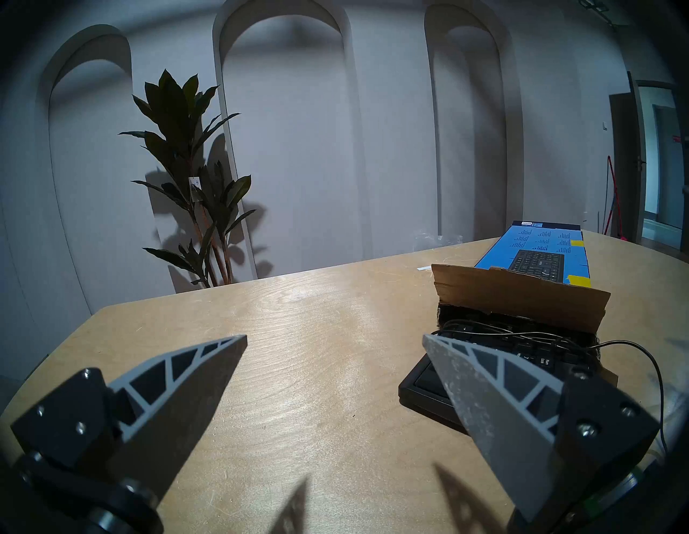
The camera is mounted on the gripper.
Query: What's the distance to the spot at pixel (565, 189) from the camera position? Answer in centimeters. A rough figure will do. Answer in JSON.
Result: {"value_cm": 197}
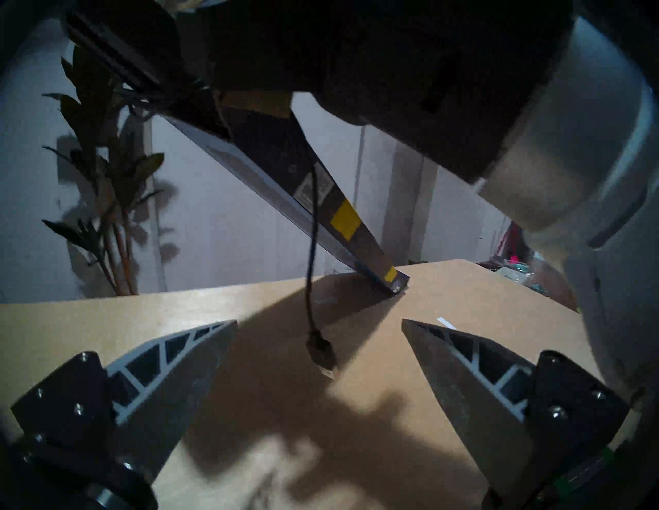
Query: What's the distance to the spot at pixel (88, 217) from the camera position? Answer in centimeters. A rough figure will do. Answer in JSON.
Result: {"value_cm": 115}
